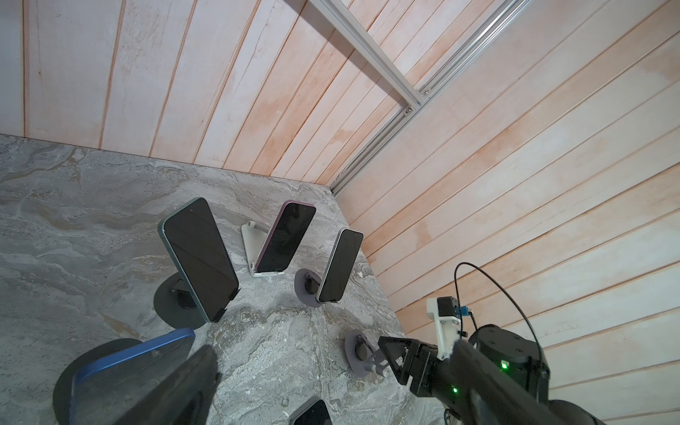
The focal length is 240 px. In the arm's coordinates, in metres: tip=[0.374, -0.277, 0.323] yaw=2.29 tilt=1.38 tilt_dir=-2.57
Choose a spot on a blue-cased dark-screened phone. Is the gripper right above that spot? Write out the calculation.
Blue-cased dark-screened phone: at (132, 367)
Spot straight below the gripper: below the image
Error right in the image ≈ -0.058 m
Error up in the image ≈ 0.028 m
Image right, in the arm's axes = (cos(yaw), sin(yaw)) = (cos(2.29), sin(2.29)) = (-0.659, 0.752)
Image up, in the arm's axes = (-sin(yaw), cos(yaw)) = (-0.752, -0.659)
Move = error right × image right + error up × image up = -0.058 × (-0.659, 0.752) + 0.028 × (-0.752, -0.659) = (0.017, -0.062) m
Goal = tip + move = (0.374, -0.277) + (0.017, -0.062) = (0.391, -0.339) m
Distance to move = √(0.017² + (-0.062)²) = 0.064 m
Lined up (within 0.02 m)? 0.064 ≥ 0.02, so no
